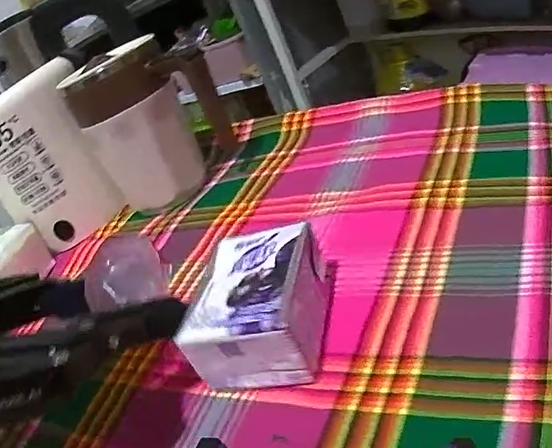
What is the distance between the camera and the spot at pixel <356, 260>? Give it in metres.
0.252 m
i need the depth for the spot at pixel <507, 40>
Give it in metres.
0.983 m
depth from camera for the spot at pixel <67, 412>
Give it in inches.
9.7 in
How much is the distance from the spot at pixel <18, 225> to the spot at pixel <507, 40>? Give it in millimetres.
1030 mm
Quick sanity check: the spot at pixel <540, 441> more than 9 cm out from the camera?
Yep
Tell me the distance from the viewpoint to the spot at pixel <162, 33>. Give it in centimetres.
117.2 cm
